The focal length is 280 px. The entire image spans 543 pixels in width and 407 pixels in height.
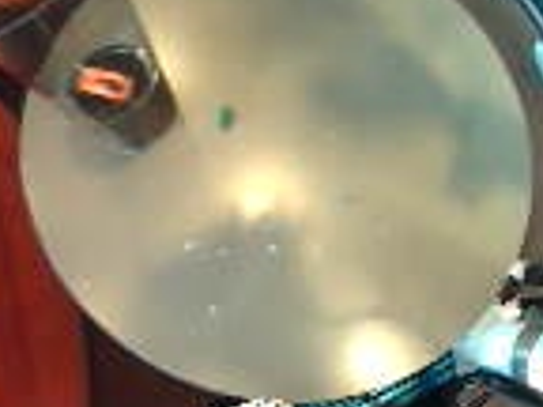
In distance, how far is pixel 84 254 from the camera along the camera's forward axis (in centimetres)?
32.1

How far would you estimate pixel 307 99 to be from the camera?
39.1 centimetres

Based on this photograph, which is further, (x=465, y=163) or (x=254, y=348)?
(x=465, y=163)

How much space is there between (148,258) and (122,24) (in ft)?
0.86

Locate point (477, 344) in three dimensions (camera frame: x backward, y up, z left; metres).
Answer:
(-0.399, -0.241, -0.373)

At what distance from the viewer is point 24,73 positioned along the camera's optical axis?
15.6 cm

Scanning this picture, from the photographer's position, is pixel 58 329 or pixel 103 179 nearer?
pixel 103 179

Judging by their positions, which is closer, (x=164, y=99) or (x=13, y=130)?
(x=164, y=99)

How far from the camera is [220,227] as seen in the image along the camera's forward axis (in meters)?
0.35

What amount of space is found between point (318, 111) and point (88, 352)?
1.22 m

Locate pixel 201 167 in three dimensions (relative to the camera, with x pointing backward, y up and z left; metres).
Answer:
(-0.358, 0.047, 0.090)

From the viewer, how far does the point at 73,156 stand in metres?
0.34

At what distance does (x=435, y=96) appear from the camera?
425 mm

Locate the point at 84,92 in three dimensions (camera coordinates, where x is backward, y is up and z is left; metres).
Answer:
(-0.213, 0.103, 0.163)

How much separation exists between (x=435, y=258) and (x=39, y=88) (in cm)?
50.7

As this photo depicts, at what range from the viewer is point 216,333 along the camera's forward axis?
326 mm

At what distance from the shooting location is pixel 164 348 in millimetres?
315

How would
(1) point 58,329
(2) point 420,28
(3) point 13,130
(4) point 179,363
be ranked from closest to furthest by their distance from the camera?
(4) point 179,363 < (2) point 420,28 < (1) point 58,329 < (3) point 13,130

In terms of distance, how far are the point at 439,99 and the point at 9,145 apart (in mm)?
1312

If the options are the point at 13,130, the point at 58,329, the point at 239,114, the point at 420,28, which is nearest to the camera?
the point at 239,114

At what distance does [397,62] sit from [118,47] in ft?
1.36

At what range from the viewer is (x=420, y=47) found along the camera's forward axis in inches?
17.27

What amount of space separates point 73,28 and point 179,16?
297 millimetres
